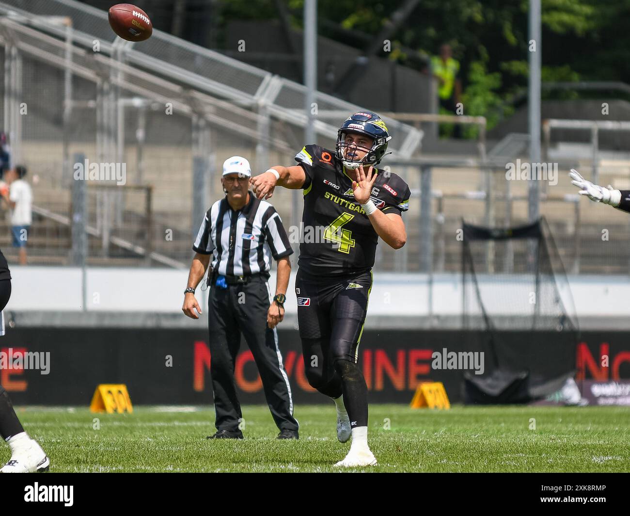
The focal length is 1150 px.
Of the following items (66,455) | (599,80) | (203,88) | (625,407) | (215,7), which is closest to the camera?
(66,455)

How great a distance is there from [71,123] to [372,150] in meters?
12.4

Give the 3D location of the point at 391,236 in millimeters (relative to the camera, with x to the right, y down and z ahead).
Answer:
(499, -137, 7480)

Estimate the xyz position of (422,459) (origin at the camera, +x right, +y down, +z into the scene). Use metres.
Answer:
(0.72, 1.35, 7.71)

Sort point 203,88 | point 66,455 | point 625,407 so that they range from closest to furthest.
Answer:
1. point 66,455
2. point 625,407
3. point 203,88

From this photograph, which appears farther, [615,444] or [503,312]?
[503,312]

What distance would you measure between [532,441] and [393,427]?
2400 mm

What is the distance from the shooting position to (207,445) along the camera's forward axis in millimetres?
8547

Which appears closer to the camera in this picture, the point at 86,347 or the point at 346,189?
the point at 346,189

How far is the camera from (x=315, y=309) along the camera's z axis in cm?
802

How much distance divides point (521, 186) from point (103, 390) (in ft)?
24.9

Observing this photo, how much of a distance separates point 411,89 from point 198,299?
11.5 meters

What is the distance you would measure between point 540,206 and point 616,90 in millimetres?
14592

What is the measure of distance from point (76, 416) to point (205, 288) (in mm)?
3193

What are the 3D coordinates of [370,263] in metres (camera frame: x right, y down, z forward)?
(0.39, 0.04, 8.02)

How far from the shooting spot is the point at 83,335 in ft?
50.2

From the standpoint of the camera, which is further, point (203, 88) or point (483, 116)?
point (483, 116)

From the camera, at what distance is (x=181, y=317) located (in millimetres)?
15867

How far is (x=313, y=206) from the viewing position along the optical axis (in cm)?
800

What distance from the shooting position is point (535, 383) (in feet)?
51.4

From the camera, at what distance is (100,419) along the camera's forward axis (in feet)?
40.9

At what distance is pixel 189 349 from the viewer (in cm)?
1552

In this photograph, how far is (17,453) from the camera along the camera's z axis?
6.86 metres
